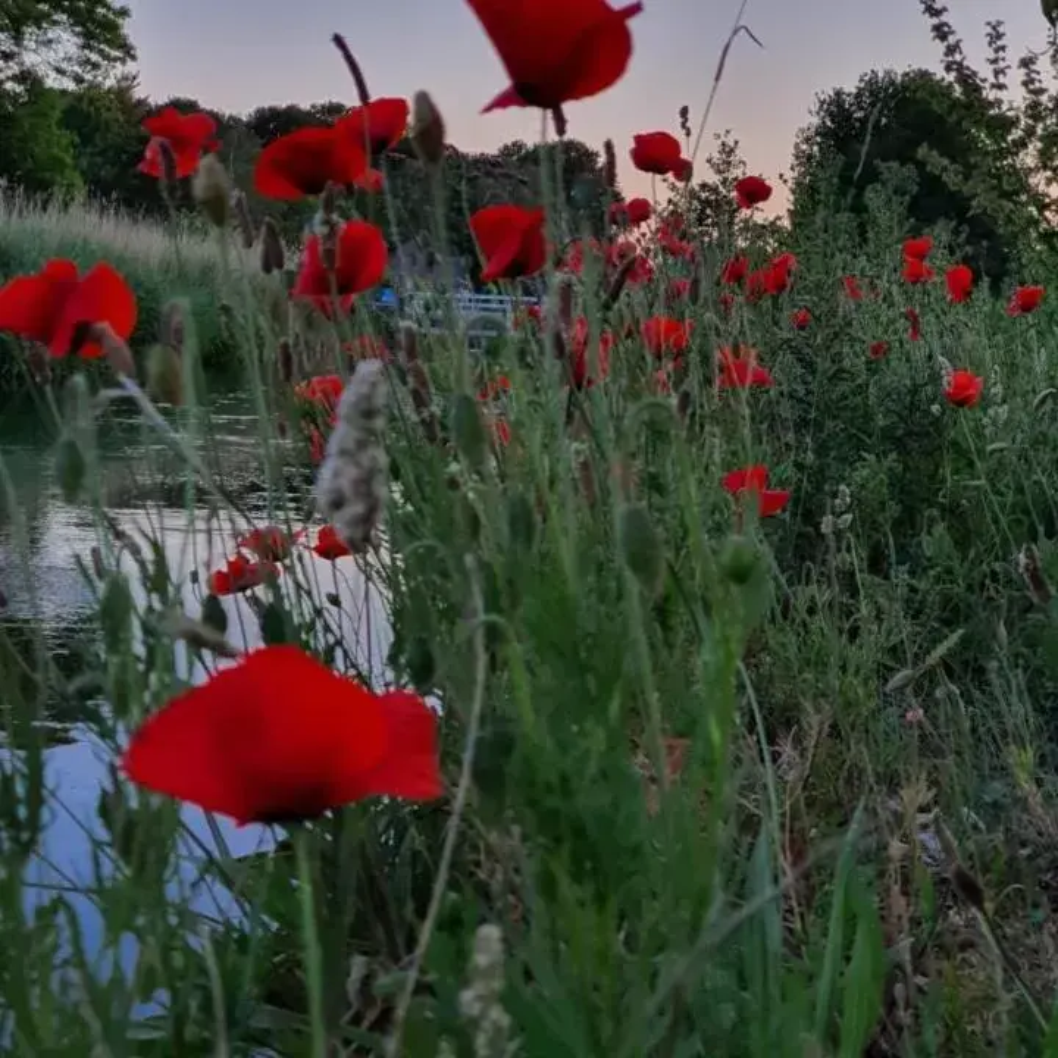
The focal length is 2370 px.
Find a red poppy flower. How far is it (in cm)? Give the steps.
Position in the image: (287, 741)
Edge pixels: (128, 747), (434, 741)
Apparent span = √((434 - 128)² + (747 - 741)²) = 306 px
Physical span ≈ 7.0 cm
Depth = focal length × physical span / apparent span = 2370 × 7.0 / 306 = 54.2 cm
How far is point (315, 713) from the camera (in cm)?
54.0
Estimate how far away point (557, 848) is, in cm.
77.8
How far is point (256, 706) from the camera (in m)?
0.539
